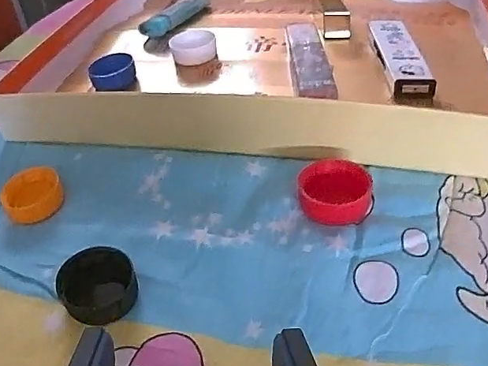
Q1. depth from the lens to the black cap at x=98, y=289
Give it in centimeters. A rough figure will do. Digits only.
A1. 18

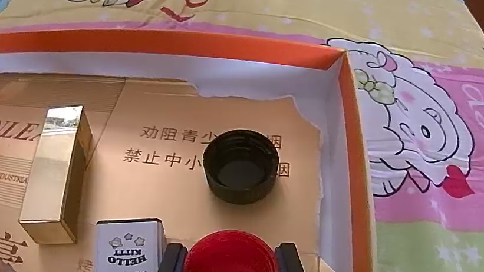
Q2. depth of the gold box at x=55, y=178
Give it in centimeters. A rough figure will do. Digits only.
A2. 13

